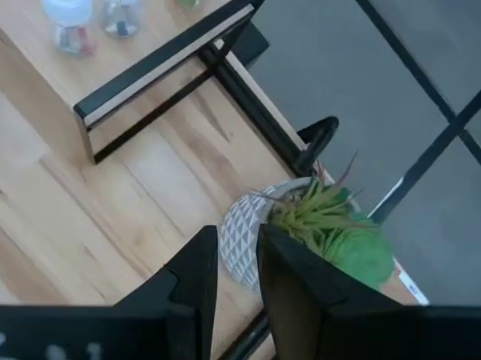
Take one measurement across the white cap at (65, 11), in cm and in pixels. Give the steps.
Actual size ~ 3.1 cm
Edges: (44, 11), (92, 11)
Size in the image = 92 - 44 = 48 px
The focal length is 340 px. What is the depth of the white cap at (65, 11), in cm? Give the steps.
Distance = focal length * actual size / size in the image = 340 * 3.1 / 48 = 22.0 cm
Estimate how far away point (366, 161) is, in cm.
143.5
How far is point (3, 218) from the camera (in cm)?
36.8
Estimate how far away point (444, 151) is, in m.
1.55
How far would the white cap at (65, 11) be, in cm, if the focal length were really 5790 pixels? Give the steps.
Distance = focal length * actual size / size in the image = 5790 * 3.1 / 48 = 373.9 cm
